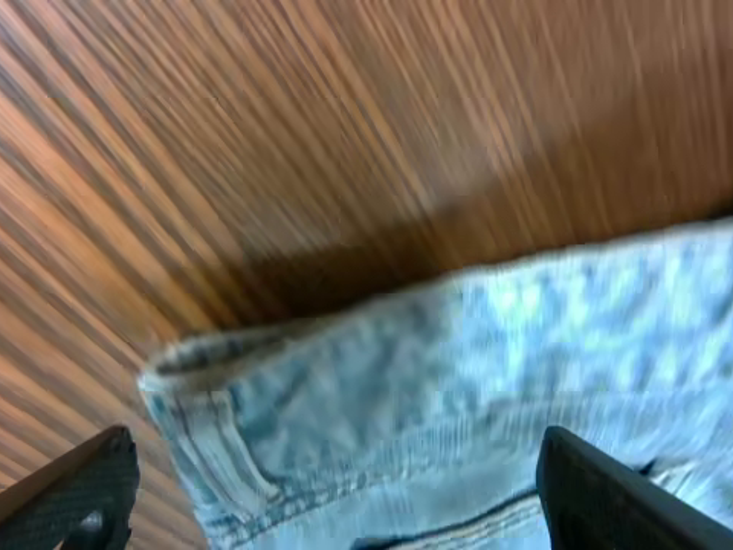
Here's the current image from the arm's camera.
| more distant: the spot at pixel (x=66, y=158) or the spot at pixel (x=243, y=306) | The spot at pixel (x=243, y=306) |
| farther one between the spot at pixel (x=581, y=527) and the spot at pixel (x=513, y=463) | The spot at pixel (x=513, y=463) |
| the spot at pixel (x=448, y=388) z-depth | 12 centimetres |
